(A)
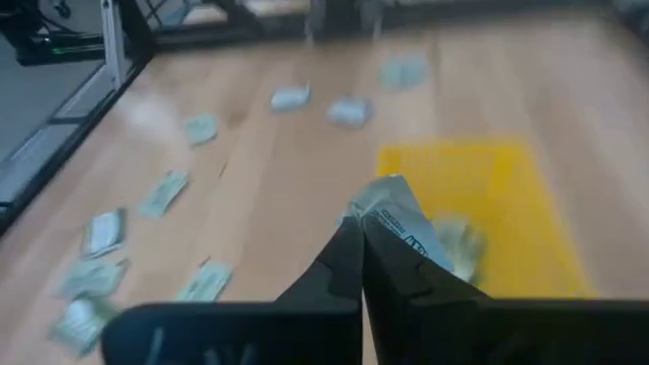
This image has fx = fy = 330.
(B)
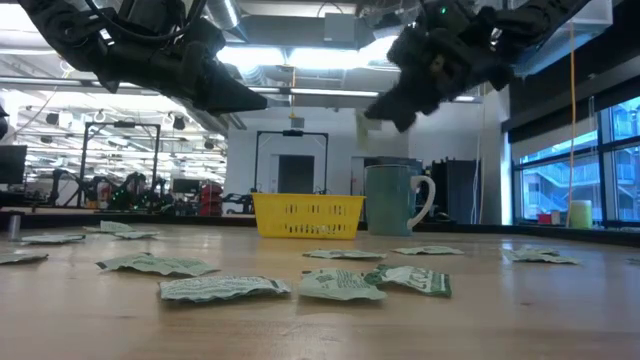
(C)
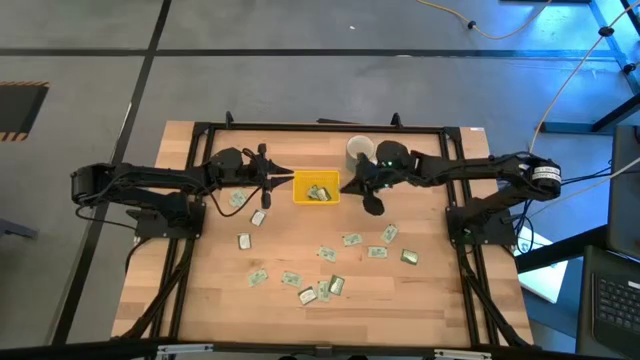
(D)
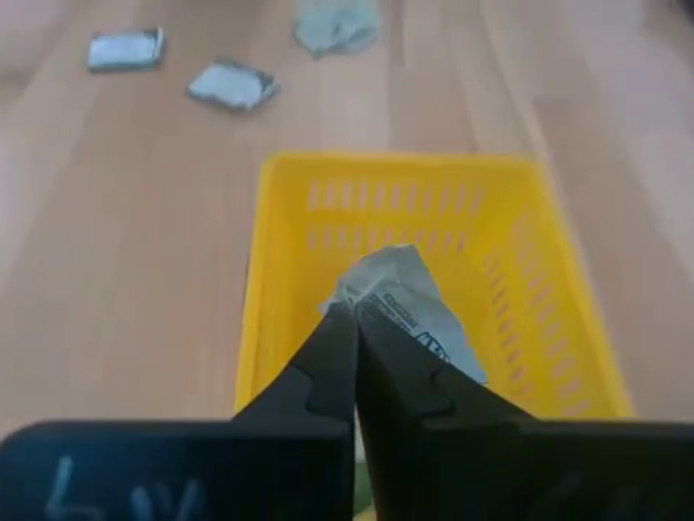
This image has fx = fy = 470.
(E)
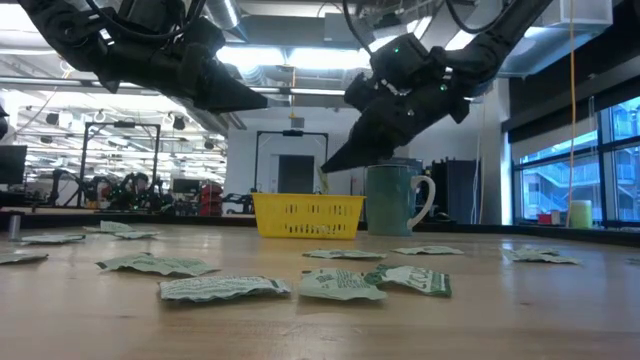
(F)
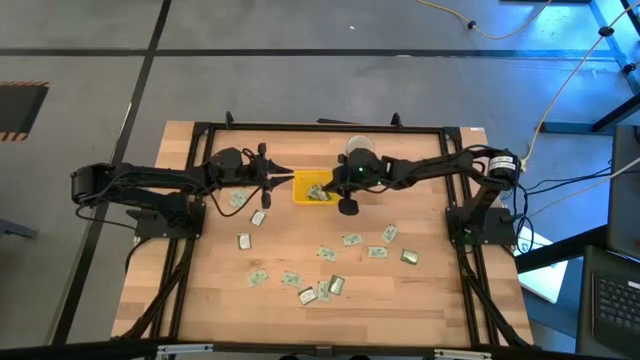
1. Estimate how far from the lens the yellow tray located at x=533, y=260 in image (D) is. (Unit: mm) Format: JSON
{"result_mm": 187}
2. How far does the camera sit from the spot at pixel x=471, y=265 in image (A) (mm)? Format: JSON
{"result_mm": 250}
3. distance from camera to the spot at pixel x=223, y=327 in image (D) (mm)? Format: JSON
{"result_mm": 204}
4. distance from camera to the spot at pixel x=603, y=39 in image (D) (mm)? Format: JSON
{"result_mm": 368}
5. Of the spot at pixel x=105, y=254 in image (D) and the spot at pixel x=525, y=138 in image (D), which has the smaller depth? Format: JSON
{"result": "spot at pixel x=105, y=254 in image (D)"}
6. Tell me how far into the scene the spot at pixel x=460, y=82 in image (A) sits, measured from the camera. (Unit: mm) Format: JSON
{"result_mm": 412}
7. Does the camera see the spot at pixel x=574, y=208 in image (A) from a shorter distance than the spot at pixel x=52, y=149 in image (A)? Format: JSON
{"result": true}
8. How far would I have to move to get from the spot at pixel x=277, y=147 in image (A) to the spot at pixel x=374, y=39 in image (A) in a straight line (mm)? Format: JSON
{"result_mm": 263}
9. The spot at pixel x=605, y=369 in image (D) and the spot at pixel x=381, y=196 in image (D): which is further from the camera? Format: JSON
{"result": "spot at pixel x=381, y=196 in image (D)"}
